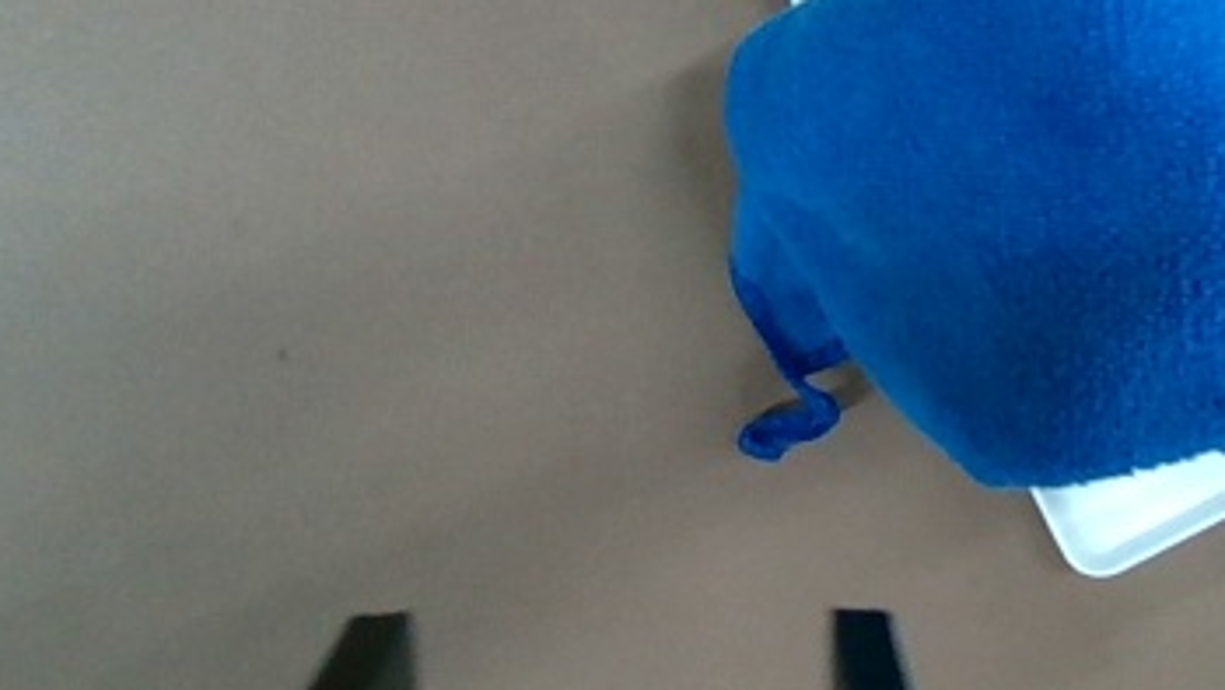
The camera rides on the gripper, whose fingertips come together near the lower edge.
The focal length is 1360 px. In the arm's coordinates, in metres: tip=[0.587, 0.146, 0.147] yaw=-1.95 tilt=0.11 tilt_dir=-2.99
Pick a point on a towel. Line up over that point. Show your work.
Towel: pixel (1223, 152)
Going straight down, the gripper lands at: (625, 318)
Gap right in the image: about 0.077 m
Gap up in the image: about 0.061 m
Image right, in the arm's axes = (cos(yaw), sin(yaw)) = (cos(-1.95), sin(-1.95)) = (-0.370, -0.929)
Image up, in the arm's axes = (-sin(yaw), cos(yaw)) = (0.929, -0.370)
Move = gap right * image right + gap up * image up = 0.077 * (-0.370, -0.929) + 0.061 * (0.929, -0.370) = (0.028, -0.094) m
Target = tip + move = (0.587, 0.146) + (0.028, -0.094) = (0.615, 0.052) m
Length of the move = sqrt(0.028^2 + (-0.094)^2) = 0.098 m
Lined up before the move (within 0.02 m)? 0.098 >= 0.02, so no
